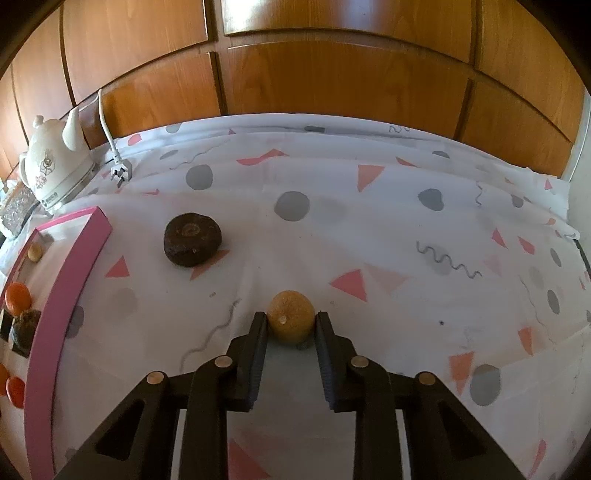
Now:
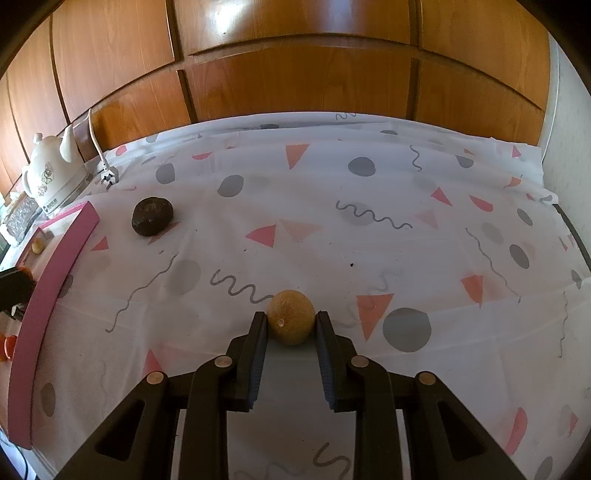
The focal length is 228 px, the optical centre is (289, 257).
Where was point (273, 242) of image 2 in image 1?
[365, 295]
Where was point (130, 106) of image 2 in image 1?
[147, 90]
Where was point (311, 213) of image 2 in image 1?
[396, 256]
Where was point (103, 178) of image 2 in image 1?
[114, 173]
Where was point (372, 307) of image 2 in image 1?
[460, 367]
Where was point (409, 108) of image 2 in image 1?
[458, 128]
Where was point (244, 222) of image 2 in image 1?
[322, 262]
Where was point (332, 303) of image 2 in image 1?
[430, 365]
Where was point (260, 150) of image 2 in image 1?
[326, 164]
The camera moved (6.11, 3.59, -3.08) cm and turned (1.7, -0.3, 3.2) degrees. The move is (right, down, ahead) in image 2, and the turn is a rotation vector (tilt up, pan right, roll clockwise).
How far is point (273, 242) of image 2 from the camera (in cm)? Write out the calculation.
Same point in image 1: (365, 295)
Lens distortion: small
Without the rotation = (365, 295) rotated by (-1.7, 0.3, -3.2) degrees = (369, 298)
Shift in x = 369 - 273 = 96 px
Pixels from centre = 369 - 289 = 80 px
Depth = (focal length * move right - pixels from centre * move ahead) / shift = (228 * 6.11 - 80 * (-3.08)) / 96 = (1393.08 - (-246.4)) / 96 = 1639.48 / 96 = 17.1 cm
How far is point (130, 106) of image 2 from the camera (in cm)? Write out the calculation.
Same point in image 1: (147, 90)
Lens distortion: too large to triangulate
Depth ~ 29.3 cm
